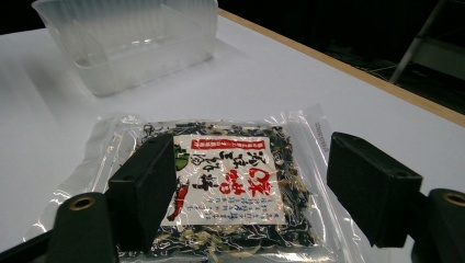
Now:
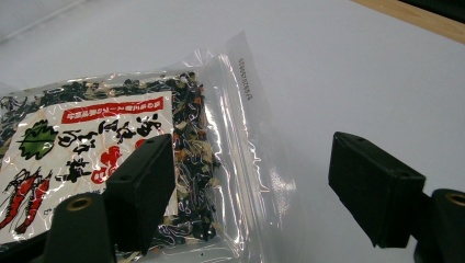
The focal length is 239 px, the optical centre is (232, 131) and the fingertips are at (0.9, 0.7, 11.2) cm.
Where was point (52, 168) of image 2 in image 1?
[188, 178]
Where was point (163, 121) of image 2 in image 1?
[267, 157]
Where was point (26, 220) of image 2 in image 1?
[175, 212]
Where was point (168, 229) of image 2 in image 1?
[279, 235]
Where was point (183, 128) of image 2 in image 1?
[282, 165]
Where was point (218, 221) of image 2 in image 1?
[316, 234]
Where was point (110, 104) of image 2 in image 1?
[226, 140]
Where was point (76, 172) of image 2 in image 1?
[207, 183]
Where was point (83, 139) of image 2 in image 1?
[210, 161]
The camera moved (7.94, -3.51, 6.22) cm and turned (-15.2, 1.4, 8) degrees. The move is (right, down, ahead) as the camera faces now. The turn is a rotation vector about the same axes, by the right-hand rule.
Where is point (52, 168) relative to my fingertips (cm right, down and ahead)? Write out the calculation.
In image 1: (188, 178)
Lens distortion: small
Corrected for the turn = (188, 178) rotated by (15.2, -1.4, -8) degrees = (185, 120)
Shift in x = 185 − 52 = 133 px
Pixels from centre = 185 − 232 = -47 px
Depth = (focal length × move right − pixels from centre × move ahead) / shift = (239 × 7.94 − (-47) × 6.22) / 133 = (1897.66 − (-292.34)) / 133 = 2190 / 133 = 16.5 cm
Right of the camera ≈ -12.6 cm
Down from the camera ≈ 2.6 cm
Offset = (right, down, depth) − fingertips = (-12.6, 2.6, 16.5) − (0.9, 0.7, 11.2) = (-13.5, 1.9, 5.3) cm
Between the fingers? no
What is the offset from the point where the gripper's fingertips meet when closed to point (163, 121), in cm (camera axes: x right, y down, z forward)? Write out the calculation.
In image 1: (267, 157)
Lens distortion: small
Corrected for the turn = (267, 157) rotated by (15.2, -1.4, -8) degrees = (260, 89)
Shift in x = 260 − 163 = 97 px
Pixels from centre = 260 − 232 = 28 px
Depth = (focal length × move right − pixels from centre × move ahead) / shift = (239 × 7.94 − 28 × 6.22) / 97 = (1897.66 − 174.16) / 97 = 1723.5 / 97 = 17.8 cm
Right of the camera = (x − centre x) × depth / focal length = (163 − 232) × 17.8 / 239 = -5.1 cm
Down from the camera = (y − centre y) × depth / focal length = (121 − 131) × 17.8 / 239 = -0.7 cm
Offset = (right, down, depth) − fingertips = (-5.1, -0.7, 17.8) − (0.9, 0.7, 11.2) = (-6.0, -1.4, 6.6) cm
Between the fingers? no
